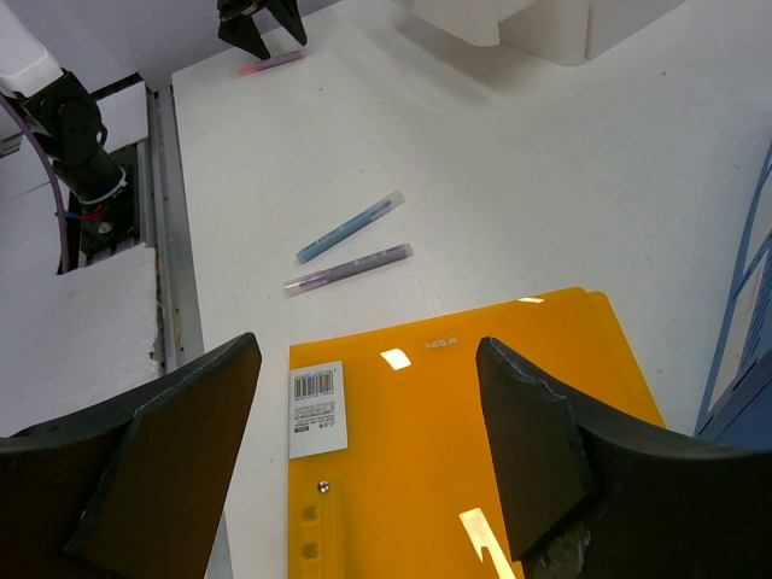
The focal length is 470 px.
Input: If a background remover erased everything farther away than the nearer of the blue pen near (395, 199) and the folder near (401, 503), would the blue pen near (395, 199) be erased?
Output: yes
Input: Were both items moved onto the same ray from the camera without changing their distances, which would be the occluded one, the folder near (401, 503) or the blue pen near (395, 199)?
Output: the blue pen
